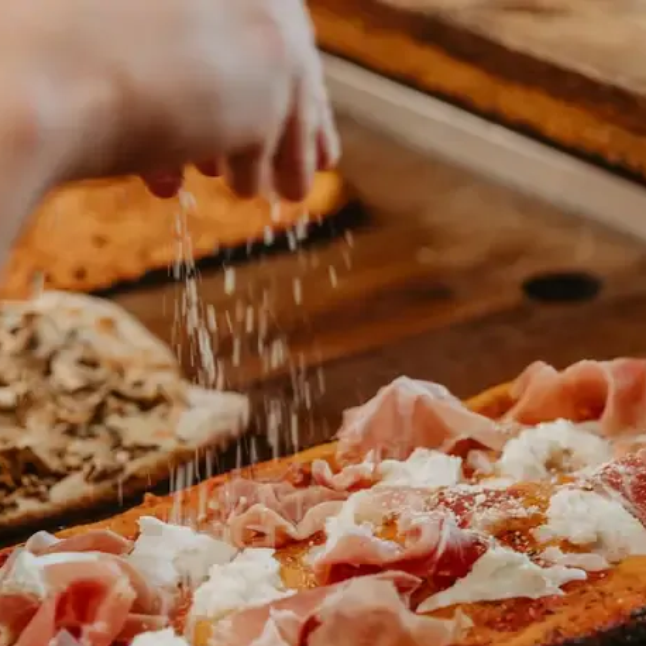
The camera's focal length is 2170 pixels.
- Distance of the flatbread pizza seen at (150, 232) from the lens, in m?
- approximately 1.060 meters
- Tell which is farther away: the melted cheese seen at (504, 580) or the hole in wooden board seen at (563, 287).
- the hole in wooden board
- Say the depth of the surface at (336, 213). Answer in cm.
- approximately 110.1 centimeters
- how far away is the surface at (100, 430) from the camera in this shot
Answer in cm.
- approximately 88.1 centimeters
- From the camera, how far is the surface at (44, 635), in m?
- approximately 0.723 meters
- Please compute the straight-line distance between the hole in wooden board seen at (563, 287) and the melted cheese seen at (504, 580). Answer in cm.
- approximately 31.7 centimeters
